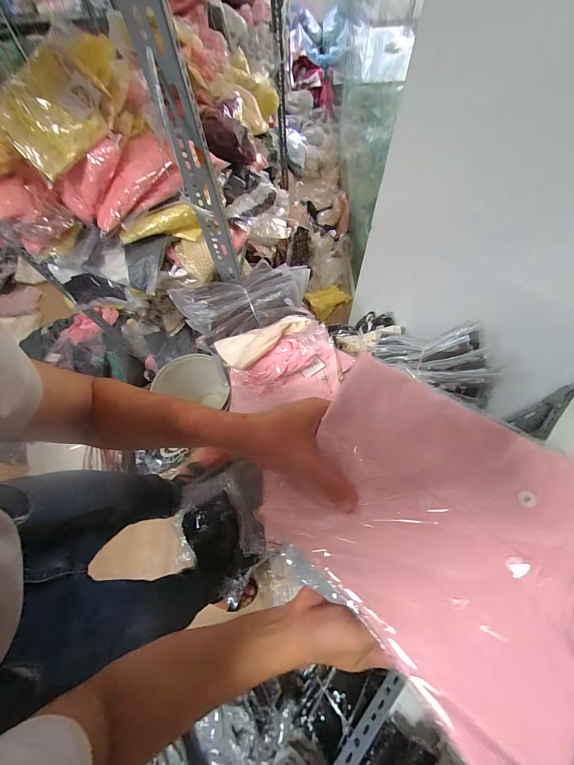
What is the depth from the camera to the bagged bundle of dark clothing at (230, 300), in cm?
81.3
